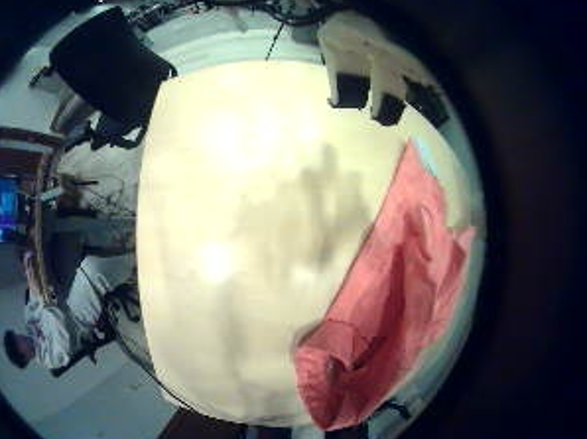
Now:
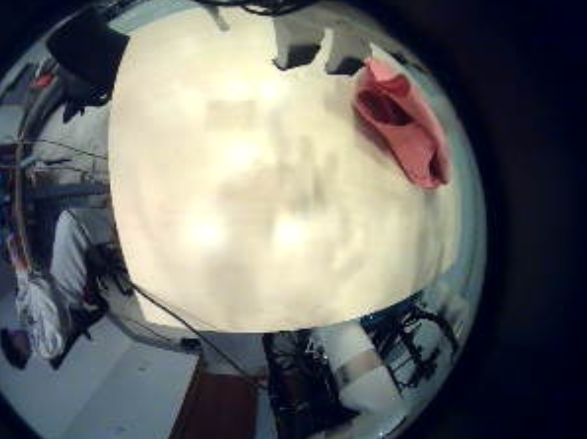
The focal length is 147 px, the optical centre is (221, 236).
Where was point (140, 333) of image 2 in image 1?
[137, 353]
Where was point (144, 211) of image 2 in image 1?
[177, 361]
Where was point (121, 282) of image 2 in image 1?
[130, 309]
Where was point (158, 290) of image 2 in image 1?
[180, 393]
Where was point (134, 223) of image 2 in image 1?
[167, 362]
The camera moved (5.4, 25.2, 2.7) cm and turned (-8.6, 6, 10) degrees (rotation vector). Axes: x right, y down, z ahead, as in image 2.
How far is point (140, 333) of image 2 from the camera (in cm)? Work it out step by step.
In image 1: (137, 353)
Lens distortion: too large to triangulate
Depth by eye ~ 137.9 cm
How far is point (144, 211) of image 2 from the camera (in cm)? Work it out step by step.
In image 1: (177, 361)
Lens distortion: too large to triangulate
Depth by eye ~ 21.4 cm
